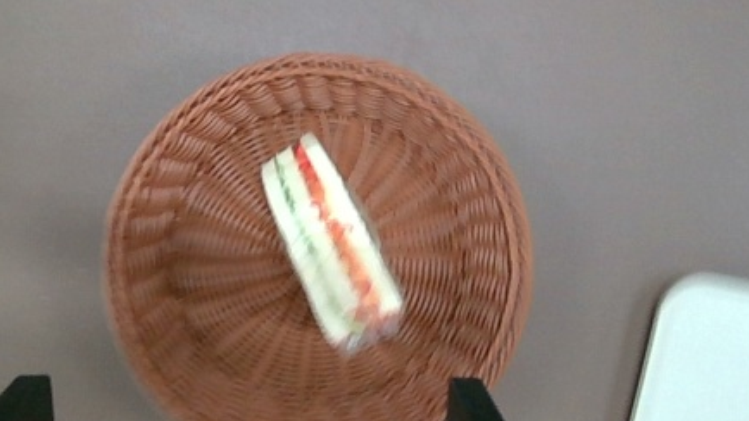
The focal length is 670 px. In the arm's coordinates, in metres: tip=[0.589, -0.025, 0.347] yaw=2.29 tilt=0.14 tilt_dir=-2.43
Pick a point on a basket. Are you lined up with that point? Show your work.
Basket: pixel (182, 302)
Where the gripper would land: (283, 242)
Gap right in the image ≈ -0.079 m
Gap up in the image ≈ -0.053 m
Image right, in the arm's axes = (cos(yaw), sin(yaw)) = (cos(2.29), sin(2.29)) = (-0.659, 0.752)
Image up, in the arm's axes = (-sin(yaw), cos(yaw)) = (-0.752, -0.659)
Move = gap right * image right + gap up * image up = -0.079 * (-0.659, 0.752) + (-0.053) * (-0.752, -0.659) = (0.092, -0.024) m
Goal = tip + move = (0.589, -0.025) + (0.092, -0.024) = (0.681, -0.049) m
Distance to move = sqrt(0.092^2 + (-0.024)^2) = 0.095 m
Lined up (within 0.02 m)? 0.095 >= 0.02, so no
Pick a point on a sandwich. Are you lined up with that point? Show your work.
Sandwich: pixel (330, 240)
Where the gripper would land: (283, 242)
Gap right in the image ≈ 0.029 m
Gap up in the image ≈ 0.004 m
Image right, in the arm's axes = (cos(yaw), sin(yaw)) = (cos(2.29), sin(2.29)) = (-0.659, 0.752)
Image up, in the arm's axes = (-sin(yaw), cos(yaw)) = (-0.752, -0.659)
Move = gap right * image right + gap up * image up = 0.029 * (-0.659, 0.752) + 0.004 * (-0.752, -0.659) = (-0.022, 0.019) m
Goal = tip + move = (0.589, -0.025) + (-0.022, 0.019) = (0.567, -0.006) m
Distance to move = sqrt((-0.022)^2 + 0.019^2) = 0.029 m
Lined up (within 0.02 m)? 0.029 >= 0.02, so no
